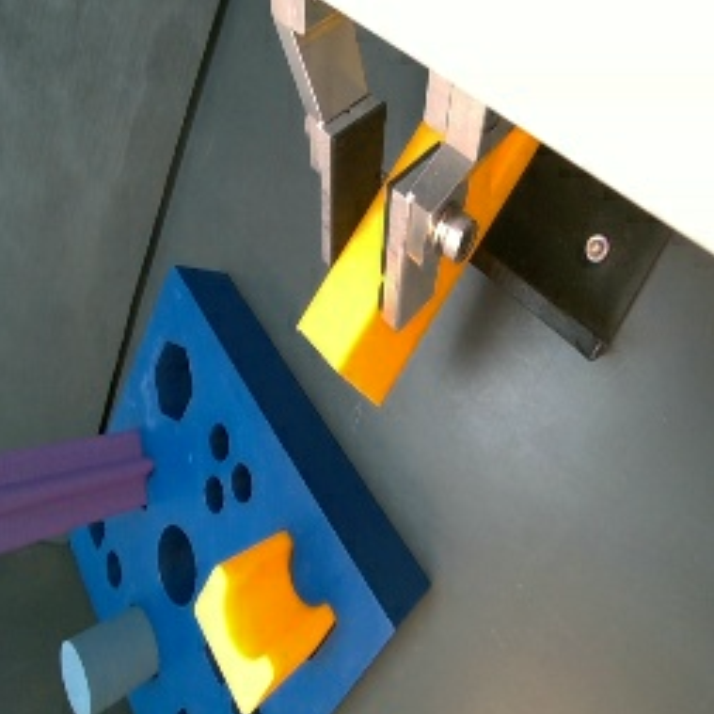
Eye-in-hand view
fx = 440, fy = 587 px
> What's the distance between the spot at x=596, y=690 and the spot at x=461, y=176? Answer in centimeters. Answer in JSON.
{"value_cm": 21.0}
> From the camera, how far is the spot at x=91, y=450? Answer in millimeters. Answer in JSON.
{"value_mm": 295}
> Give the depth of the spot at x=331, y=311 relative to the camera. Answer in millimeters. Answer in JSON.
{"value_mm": 146}
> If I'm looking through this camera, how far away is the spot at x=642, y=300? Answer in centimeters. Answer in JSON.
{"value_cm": 20.7}
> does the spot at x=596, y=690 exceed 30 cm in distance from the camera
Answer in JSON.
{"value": false}
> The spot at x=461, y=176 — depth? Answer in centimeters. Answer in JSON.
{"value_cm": 11.5}
